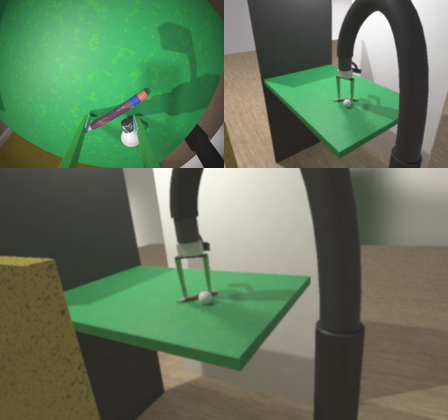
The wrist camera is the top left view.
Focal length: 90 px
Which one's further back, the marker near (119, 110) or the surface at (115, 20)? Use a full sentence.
Between the marker near (119, 110) and the surface at (115, 20), the object deeper in the scene is the marker near (119, 110).
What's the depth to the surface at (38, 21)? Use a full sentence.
The camera sees the surface at (38, 21) at a depth of 9.0 cm.
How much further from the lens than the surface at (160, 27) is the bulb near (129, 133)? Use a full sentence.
The front-to-back separation from the surface at (160, 27) back to the bulb near (129, 133) is 2.5 cm.
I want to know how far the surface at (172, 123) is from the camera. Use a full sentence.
Looking through the camera, the surface at (172, 123) is about 15.8 cm away.
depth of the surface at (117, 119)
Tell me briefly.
The surface at (117, 119) is at a depth of 14.7 cm.
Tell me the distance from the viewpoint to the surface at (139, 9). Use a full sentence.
From the lens, the surface at (139, 9) is about 9.2 cm away.
